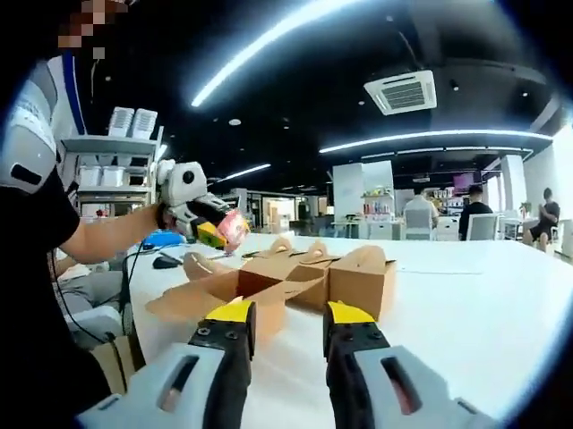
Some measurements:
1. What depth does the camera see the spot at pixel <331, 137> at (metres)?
3.638 metres
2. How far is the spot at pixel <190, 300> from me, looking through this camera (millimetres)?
177 millimetres
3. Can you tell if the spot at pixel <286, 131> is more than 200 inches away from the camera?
No
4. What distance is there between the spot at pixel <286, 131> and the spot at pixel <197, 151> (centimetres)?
229.9 centimetres
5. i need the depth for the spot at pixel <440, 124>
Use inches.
93.2 inches
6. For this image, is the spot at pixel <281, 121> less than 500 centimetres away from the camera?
Yes
